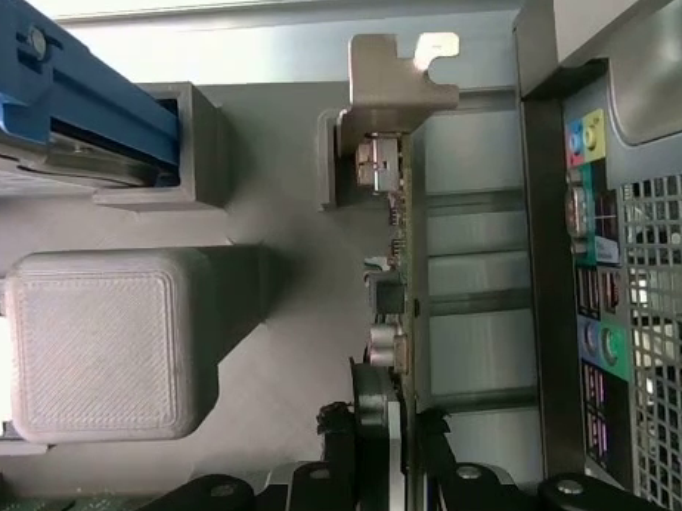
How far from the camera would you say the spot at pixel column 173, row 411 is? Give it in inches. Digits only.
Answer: 3.4
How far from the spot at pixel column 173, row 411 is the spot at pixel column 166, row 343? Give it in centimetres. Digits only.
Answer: 1.0
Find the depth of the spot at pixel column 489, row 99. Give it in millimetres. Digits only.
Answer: 228
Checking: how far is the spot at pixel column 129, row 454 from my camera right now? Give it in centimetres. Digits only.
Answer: 22.9
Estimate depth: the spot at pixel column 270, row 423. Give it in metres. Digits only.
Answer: 0.229
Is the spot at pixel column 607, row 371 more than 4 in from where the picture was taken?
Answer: Yes
